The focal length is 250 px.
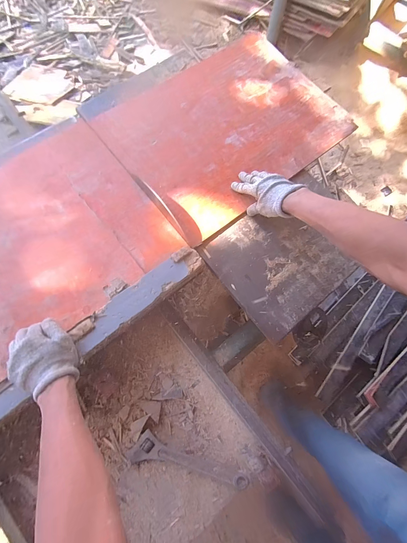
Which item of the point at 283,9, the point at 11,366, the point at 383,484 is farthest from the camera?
the point at 283,9

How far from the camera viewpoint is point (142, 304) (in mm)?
509

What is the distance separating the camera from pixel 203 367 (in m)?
0.581

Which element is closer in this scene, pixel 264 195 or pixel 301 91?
pixel 264 195

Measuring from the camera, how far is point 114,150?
2.065ft

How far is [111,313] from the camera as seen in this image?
49.9 centimetres

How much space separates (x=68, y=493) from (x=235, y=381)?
962mm

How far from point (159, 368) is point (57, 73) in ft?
5.699

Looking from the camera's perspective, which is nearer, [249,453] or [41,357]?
[41,357]

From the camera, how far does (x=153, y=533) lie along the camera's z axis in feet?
1.712

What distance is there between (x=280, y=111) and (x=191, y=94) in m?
0.254

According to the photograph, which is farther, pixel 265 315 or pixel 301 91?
pixel 301 91

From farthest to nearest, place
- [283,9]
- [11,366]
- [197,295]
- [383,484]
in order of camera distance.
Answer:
[283,9]
[197,295]
[383,484]
[11,366]

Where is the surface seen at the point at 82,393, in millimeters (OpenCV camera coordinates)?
(-279, 281, 575)

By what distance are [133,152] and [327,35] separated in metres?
1.738

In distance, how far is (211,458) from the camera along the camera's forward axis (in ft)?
1.835

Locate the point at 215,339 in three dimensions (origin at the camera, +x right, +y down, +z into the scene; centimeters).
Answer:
(5.5, 31.1, 114.9)

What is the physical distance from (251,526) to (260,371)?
2.164ft

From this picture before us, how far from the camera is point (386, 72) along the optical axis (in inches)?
62.95

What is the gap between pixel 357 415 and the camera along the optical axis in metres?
1.123

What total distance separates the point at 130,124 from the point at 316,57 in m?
1.739

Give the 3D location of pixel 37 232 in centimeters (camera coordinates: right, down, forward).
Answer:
(-37.9, -8.9, 57.1)

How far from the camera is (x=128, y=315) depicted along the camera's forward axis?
19.85 inches
